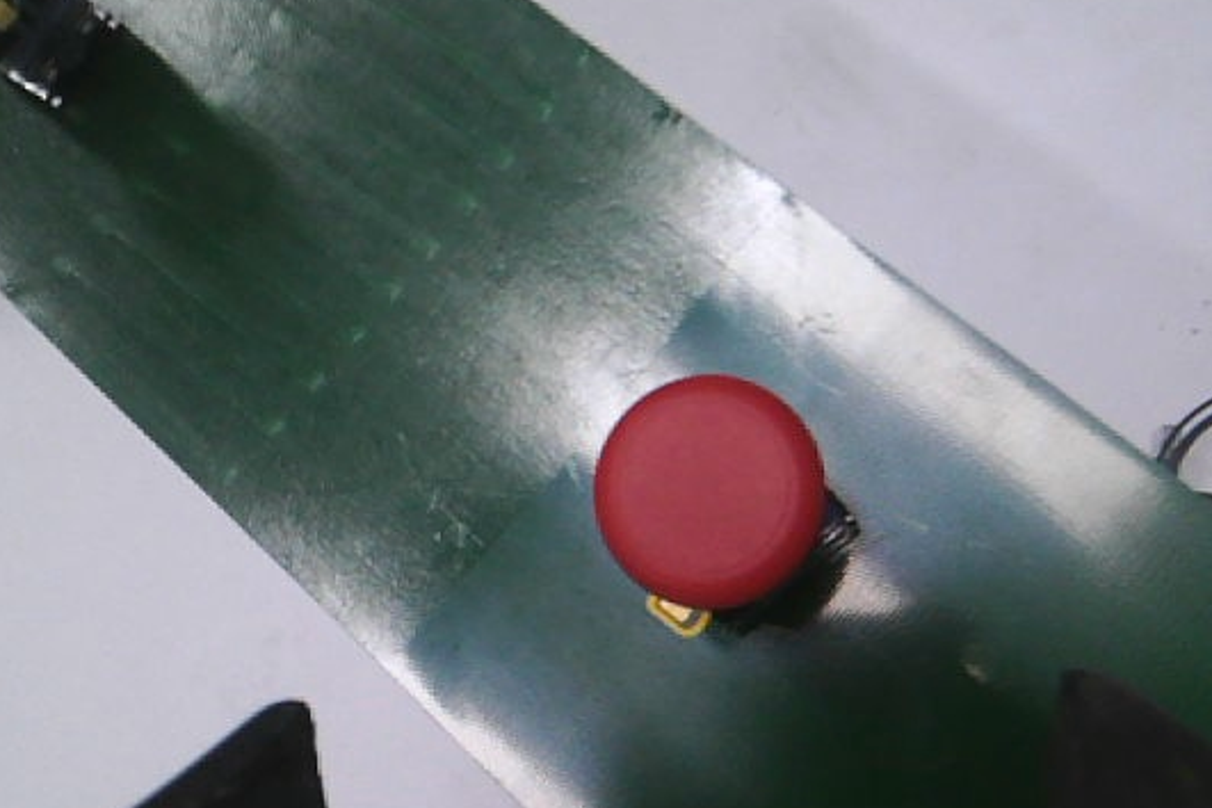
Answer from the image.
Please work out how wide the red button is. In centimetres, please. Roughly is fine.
The estimated width of the red button is 3 cm.
